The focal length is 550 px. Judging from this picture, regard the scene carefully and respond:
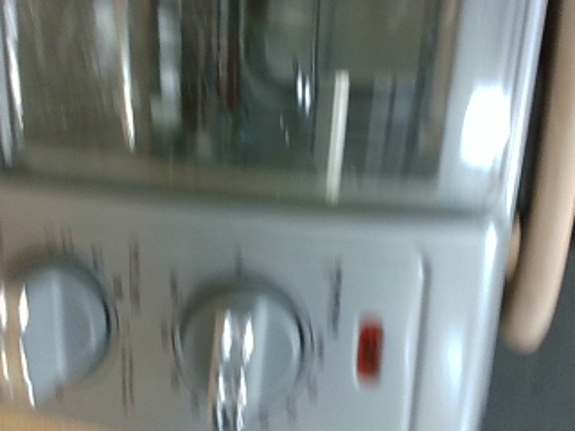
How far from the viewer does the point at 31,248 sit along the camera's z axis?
172 mm

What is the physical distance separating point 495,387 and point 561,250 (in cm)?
35.9

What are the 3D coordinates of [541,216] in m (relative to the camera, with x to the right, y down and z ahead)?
(0.079, 0.001, 0.177)

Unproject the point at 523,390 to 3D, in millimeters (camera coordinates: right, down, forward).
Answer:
(199, 155, 484)

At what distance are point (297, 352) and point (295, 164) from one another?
2.20 inches

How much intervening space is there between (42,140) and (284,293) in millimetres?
88

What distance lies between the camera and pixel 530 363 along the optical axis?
1.562ft

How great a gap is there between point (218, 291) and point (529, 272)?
0.10m

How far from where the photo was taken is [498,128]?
0.16 m

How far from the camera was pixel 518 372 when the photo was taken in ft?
1.58

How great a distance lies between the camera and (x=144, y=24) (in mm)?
161

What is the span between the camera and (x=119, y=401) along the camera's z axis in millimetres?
179

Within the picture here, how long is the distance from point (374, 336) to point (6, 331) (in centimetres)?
10.5

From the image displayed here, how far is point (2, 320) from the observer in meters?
0.15

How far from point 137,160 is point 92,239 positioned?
0.091 ft

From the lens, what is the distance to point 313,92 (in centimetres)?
16.1

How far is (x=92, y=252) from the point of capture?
16.8cm

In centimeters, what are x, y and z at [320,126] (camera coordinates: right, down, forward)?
(0.7, -2.6, 16.2)
